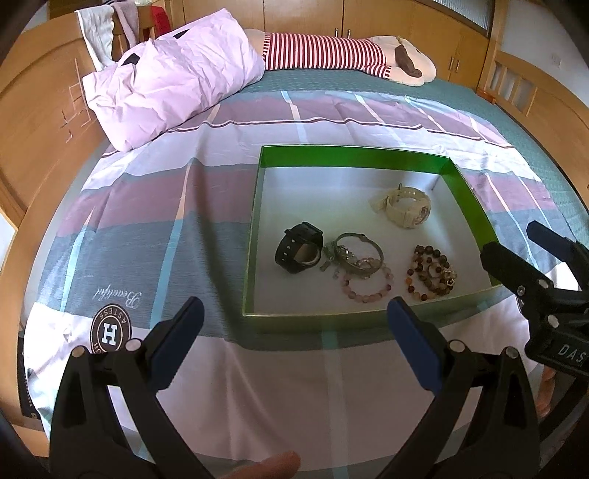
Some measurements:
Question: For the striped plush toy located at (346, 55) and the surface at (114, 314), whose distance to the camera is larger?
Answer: The striped plush toy located at (346, 55) is deeper.

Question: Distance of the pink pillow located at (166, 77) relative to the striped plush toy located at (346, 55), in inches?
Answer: It comes to 27.5 in.

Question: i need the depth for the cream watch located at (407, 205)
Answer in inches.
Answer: Close to 10.9 in.

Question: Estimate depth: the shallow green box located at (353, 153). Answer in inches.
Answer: The camera is 10.7 in from the shallow green box located at (353, 153).

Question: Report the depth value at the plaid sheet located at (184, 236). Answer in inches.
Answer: Maybe 10.7 in.

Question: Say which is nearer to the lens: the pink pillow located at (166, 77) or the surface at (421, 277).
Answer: The surface at (421, 277), I think.

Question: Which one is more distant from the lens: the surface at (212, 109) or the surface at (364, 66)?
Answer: The surface at (364, 66) is further away.

